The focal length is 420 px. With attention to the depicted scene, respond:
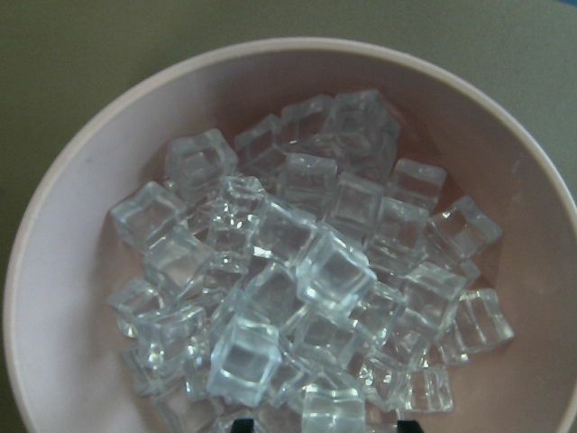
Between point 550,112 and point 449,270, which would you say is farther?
point 550,112

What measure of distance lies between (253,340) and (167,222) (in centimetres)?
6.4

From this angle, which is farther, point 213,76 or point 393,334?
point 393,334

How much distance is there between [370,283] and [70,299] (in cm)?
11.9

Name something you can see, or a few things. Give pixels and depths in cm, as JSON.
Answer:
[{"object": "ice", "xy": [300, 271], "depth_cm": 16.3}]

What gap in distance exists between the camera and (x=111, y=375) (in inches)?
7.33

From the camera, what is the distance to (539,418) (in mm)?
158

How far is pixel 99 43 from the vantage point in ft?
0.71

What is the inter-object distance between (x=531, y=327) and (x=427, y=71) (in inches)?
4.44

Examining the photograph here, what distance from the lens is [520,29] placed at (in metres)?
0.22

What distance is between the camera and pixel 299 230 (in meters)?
0.17

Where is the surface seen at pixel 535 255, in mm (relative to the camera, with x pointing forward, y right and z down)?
(159, 94, 16)

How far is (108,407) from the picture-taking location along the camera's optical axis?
7.10 inches

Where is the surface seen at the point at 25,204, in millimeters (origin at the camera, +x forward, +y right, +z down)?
(229, -145, -6)

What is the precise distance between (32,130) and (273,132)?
0.14 metres

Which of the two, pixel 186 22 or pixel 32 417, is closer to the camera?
pixel 32 417

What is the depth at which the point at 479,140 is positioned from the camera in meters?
0.15

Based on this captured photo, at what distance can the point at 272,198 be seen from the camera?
0.18 m
